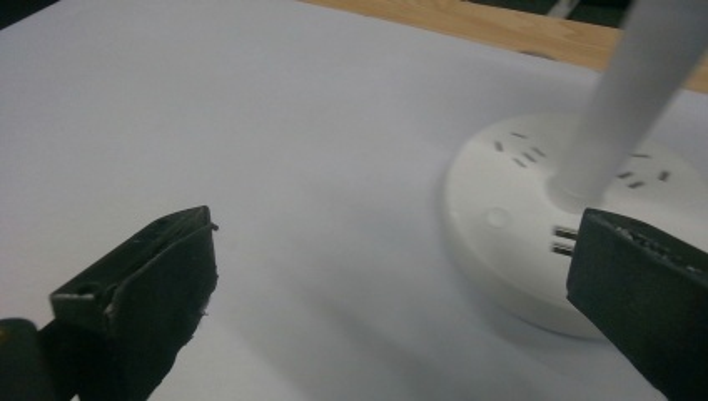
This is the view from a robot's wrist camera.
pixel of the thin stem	[623, 101]
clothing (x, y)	Clothing not visible
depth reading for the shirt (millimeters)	Not in view
